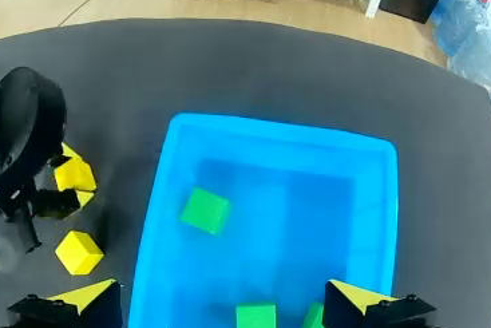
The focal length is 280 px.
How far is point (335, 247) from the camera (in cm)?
23.4
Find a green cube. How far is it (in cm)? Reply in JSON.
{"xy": [206, 209], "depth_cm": 22.1}
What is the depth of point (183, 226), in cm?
24.7
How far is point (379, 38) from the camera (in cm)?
110.8
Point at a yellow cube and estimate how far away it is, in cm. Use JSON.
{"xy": [72, 174], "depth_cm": 24.5}
